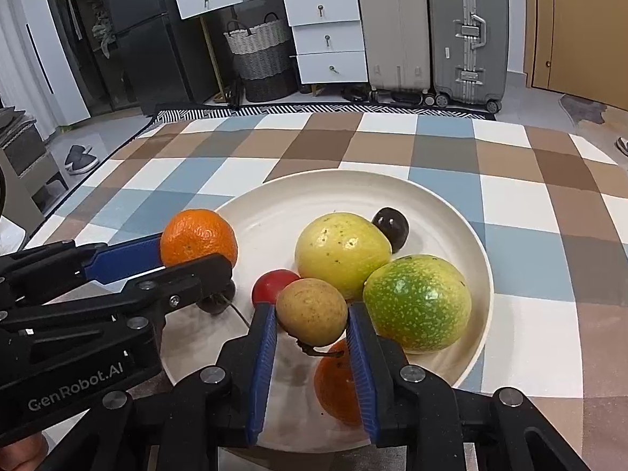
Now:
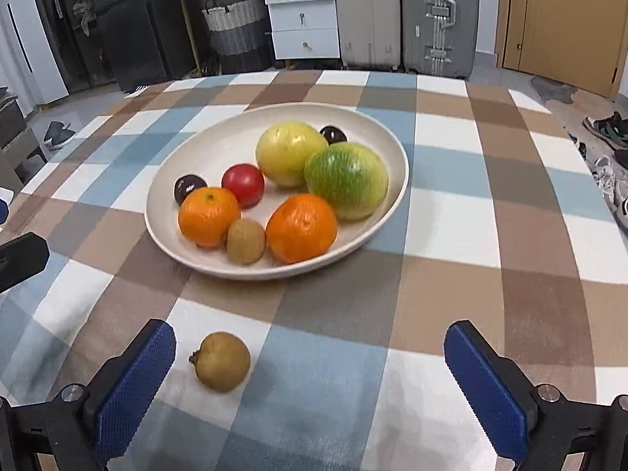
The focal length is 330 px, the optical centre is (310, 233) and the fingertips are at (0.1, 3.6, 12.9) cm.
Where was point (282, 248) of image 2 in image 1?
[336, 411]
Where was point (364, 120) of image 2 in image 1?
[426, 196]
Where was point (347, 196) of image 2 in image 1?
[423, 334]
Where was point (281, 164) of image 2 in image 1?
[332, 277]
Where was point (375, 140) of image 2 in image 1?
[442, 226]
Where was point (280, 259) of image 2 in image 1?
[332, 419]
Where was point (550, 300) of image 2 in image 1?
[626, 425]
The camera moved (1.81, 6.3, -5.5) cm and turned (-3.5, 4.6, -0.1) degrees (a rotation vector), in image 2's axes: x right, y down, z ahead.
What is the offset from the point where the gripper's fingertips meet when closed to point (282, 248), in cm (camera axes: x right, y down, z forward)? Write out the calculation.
Match in image 1: (336, 411)
Lens distortion: too large to triangulate
Depth ≈ 19.3 cm
Right of the camera = (x − centre x) × depth / focal length = (282 − 310) × 19.3 / 330 = -1.6 cm
Down from the camera = (y − centre y) × depth / focal length = (248 − 233) × 19.3 / 330 = 0.9 cm
Offset = (right, down, depth) − fingertips = (-1.6, 0.9, 19.3) − (0.1, 3.6, 12.9) = (-1.7, -2.7, 6.4) cm
If I closed now, would that point be between the fingertips? no
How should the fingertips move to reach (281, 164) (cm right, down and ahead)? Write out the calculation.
Match in image 1: (332, 277)
Lens distortion: small
With the camera's turn undone = (332, 277) rotated by (3.5, -4.6, 0.1) degrees = (305, 257)
Parallax in y = 257 − 164 = 93 px
Pixels from centre = 257 − 233 = 24 px
Depth = (focal length × move down − pixels from centre × move ahead) / parallax = (330 × 6.3 − 24 × (-5.5)) / 93 = (2079 − (-132)) / 93 = 2211 / 93 = 23.8 cm
Right of the camera = (x − centre x) × depth / focal length = (281 − 310) × 23.8 / 330 = -2.1 cm
Down from the camera = (y − centre y) × depth / focal length = (164 − 233) × 23.8 / 330 = -5.0 cm
Offset = (right, down, depth) − fingertips = (-2.1, -5.0, 23.8) − (0.1, 3.6, 12.9) = (-2.2, -8.6, 10.9) cm
If I closed now, would that point be between the fingertips? no
